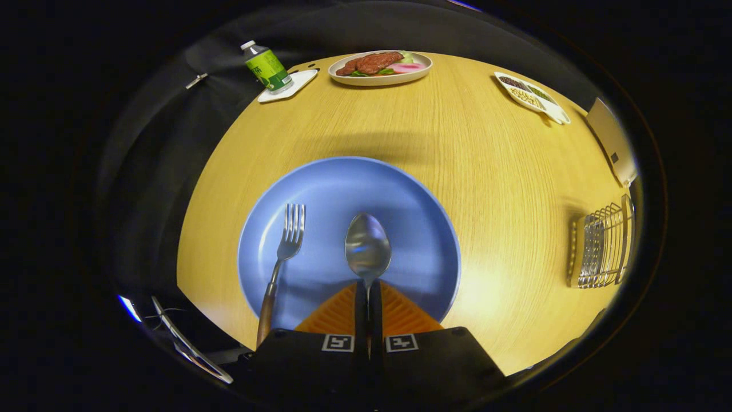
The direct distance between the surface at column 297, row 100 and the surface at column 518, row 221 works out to 40.7 centimetres.
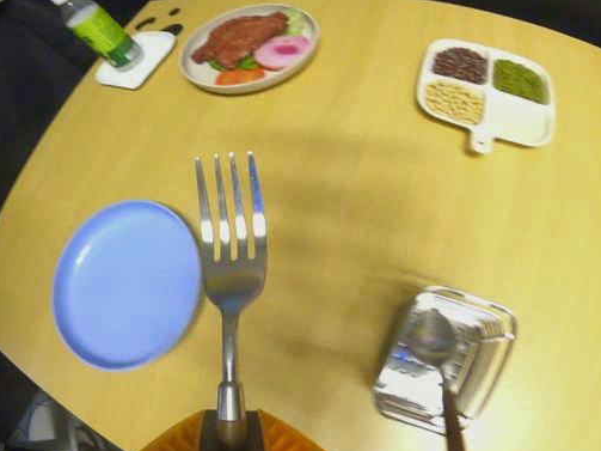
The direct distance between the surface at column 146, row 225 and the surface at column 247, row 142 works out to 15.9 centimetres.
